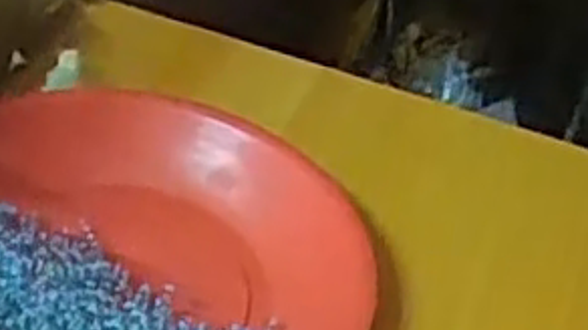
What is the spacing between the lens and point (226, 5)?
1.384m

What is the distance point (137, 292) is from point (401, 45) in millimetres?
1031

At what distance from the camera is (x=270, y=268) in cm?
46.7

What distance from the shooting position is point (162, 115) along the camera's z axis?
20.42 inches

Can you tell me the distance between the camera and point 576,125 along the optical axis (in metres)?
1.246

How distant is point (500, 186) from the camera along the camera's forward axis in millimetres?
583

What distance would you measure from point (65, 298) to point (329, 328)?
9.8 centimetres

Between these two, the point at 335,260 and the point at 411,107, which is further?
the point at 411,107

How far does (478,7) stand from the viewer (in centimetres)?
137.3

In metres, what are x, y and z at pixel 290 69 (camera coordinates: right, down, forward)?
(-0.002, -0.049, 0.608)

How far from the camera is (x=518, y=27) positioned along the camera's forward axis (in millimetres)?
1354

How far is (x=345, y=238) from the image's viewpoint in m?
0.460

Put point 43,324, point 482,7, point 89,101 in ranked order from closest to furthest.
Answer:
point 43,324
point 89,101
point 482,7

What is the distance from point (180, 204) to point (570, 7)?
894 millimetres

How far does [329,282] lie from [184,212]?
3.24 inches

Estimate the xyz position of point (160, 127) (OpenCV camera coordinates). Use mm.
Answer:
(-59, -17, 516)

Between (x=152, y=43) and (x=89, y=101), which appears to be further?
(x=152, y=43)

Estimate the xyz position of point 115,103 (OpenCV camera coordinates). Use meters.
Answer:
(-0.079, -0.027, 0.517)

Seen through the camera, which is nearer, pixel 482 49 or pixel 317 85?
pixel 317 85

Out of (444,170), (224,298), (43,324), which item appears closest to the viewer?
(43,324)

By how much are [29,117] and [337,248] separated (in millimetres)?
145

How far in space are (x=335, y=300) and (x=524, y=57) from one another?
3.327ft

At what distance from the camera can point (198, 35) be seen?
0.608 m
